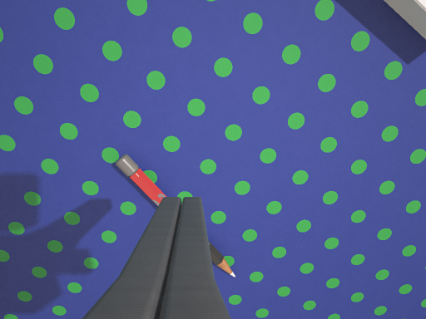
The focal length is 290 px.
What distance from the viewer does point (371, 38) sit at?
0.165 meters

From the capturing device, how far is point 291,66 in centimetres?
16.9

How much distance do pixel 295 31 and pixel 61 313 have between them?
26.9 cm

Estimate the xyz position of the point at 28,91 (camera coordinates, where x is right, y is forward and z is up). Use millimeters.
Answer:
(-108, 168, 40)

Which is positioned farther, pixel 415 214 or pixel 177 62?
pixel 415 214

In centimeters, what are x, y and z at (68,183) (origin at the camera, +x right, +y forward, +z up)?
(-9.6, 19.0, -1.6)

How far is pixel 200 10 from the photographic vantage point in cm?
15.6

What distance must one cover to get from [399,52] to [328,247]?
14.1 cm

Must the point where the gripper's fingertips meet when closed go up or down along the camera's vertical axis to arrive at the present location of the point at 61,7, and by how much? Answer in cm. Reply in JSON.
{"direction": "up", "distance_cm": 9.7}

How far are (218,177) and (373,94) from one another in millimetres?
110

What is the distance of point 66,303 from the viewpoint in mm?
228

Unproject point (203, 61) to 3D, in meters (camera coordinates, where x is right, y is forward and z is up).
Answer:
(-0.006, 0.166, 0.056)

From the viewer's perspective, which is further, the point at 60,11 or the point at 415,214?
the point at 415,214

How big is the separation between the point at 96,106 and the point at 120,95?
16mm

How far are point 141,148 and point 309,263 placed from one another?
0.511 ft

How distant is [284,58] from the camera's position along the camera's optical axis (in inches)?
6.57

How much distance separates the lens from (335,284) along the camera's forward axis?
23.3cm

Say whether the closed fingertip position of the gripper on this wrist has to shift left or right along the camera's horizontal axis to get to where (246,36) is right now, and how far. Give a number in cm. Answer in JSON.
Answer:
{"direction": "right", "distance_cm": 2.9}

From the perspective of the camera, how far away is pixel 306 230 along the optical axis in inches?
8.35

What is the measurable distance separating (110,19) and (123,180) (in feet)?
0.318

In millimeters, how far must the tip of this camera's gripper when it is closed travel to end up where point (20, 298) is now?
210

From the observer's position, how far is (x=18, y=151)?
18.1 centimetres

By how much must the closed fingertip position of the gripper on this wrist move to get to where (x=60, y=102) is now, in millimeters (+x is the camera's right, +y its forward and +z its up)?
(-80, 72, 50)

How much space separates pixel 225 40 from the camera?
0.162m
